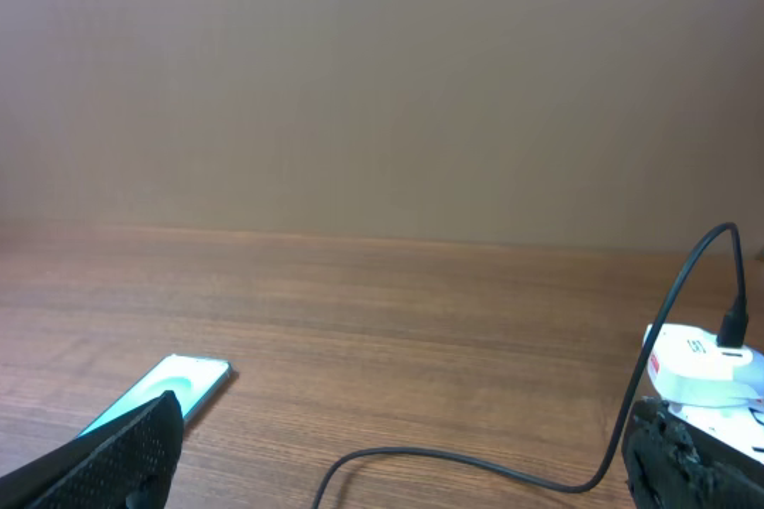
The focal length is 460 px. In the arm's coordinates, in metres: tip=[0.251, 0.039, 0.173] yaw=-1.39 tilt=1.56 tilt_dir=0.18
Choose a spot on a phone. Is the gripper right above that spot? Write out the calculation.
Phone: pixel (193, 376)
Spot straight below the gripper: below the picture
Gap right in the picture: about -0.185 m
Gap up in the picture: about 0.232 m
Picture right, in the arm's axes = (cos(yaw), sin(yaw)) = (cos(-1.39), sin(-1.39)) = (0.180, -0.984)
Picture up, in the arm's axes = (-sin(yaw), cos(yaw)) = (0.984, 0.180)
Move = gap right * picture right + gap up * picture up = -0.185 * (0.180, -0.984) + 0.232 * (0.984, 0.180) = (0.195, 0.224) m
Target = tip + move = (0.251, 0.039) + (0.195, 0.224) = (0.446, 0.263) m
Length of the move = sqrt(0.195^2 + 0.224^2) = 0.297 m
Lined up (within 0.02 m)? 0.297 >= 0.02, so no
